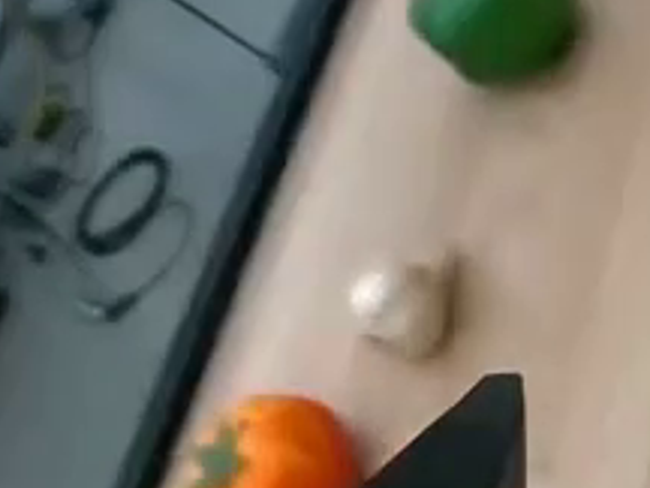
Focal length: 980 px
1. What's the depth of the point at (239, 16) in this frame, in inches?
100.5 inches
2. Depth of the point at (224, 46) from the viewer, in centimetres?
252.8 centimetres
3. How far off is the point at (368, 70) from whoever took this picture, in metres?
0.641 metres
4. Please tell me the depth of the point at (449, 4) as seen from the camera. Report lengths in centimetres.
50.9 centimetres
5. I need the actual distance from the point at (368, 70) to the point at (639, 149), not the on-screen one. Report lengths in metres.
0.224 metres
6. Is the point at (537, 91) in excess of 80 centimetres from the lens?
No
